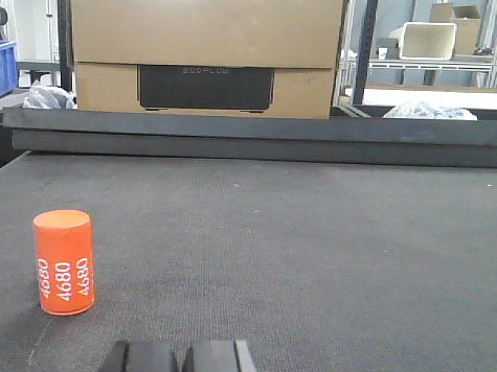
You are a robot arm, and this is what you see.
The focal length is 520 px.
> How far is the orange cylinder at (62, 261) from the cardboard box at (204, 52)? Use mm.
612 mm
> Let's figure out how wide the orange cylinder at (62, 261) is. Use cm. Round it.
5 cm
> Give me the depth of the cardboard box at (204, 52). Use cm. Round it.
91 cm
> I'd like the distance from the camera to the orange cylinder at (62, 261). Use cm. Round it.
42 cm
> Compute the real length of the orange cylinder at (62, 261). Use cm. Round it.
9 cm
